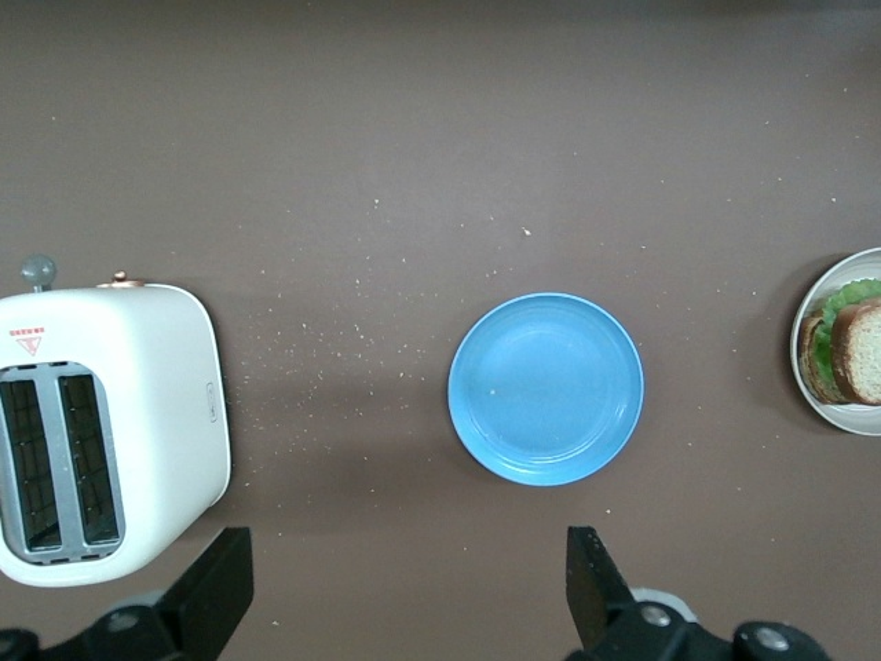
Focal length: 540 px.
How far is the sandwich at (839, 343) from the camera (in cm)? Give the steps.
Real span ≈ 11.7 cm
Edges: (839, 289), (839, 404)
Span in the image = 404 − 289 = 115 px
Distance from the camera = focal length × real span ÷ span in the image = 540 × 11.7 ÷ 115 = 54.9 cm
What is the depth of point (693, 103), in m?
0.54
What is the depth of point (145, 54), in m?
0.51
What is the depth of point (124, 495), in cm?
38.8
